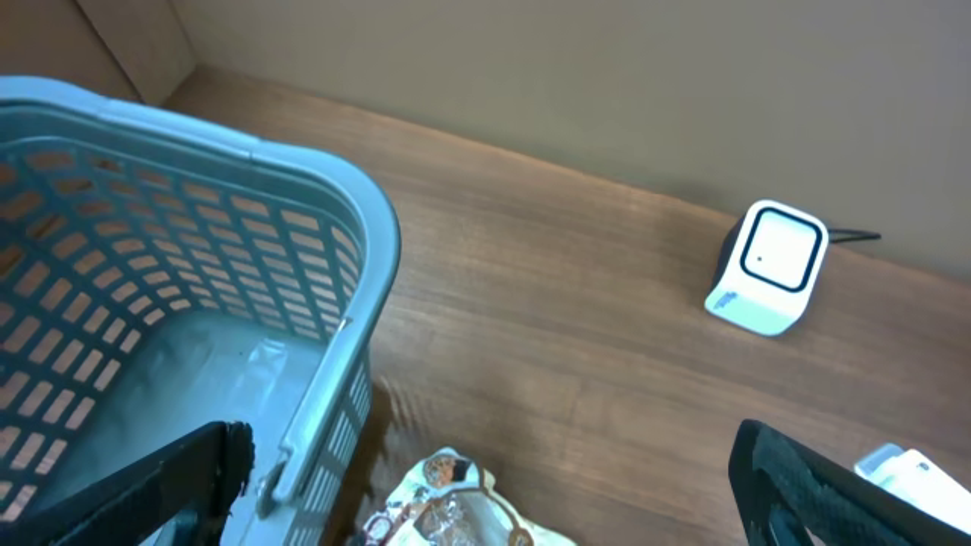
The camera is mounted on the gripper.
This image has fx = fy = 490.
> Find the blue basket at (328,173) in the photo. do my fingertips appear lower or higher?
The fingertips are lower in the photo.
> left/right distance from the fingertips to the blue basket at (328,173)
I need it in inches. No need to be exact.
Roughly 4 inches left.
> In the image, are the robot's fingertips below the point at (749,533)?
No.
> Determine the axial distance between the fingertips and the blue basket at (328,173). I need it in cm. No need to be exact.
That'd be 20 centimeters.
